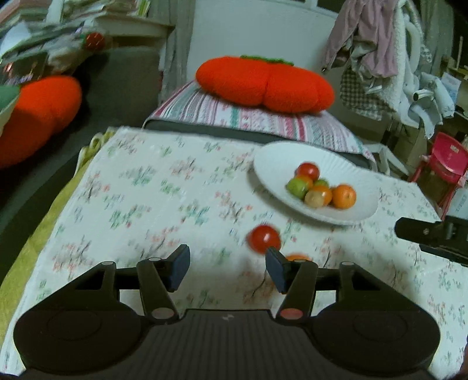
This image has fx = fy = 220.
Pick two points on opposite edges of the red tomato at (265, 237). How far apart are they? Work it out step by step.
Physical size: about 3.4 cm
Opposite edges: (248, 243), (278, 234)
Size in pixels = sqrt((278 - 248)^2 + (243 - 234)^2) = 31 px
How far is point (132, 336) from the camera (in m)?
0.047
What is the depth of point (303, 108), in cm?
43.0
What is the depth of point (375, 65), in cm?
68.6
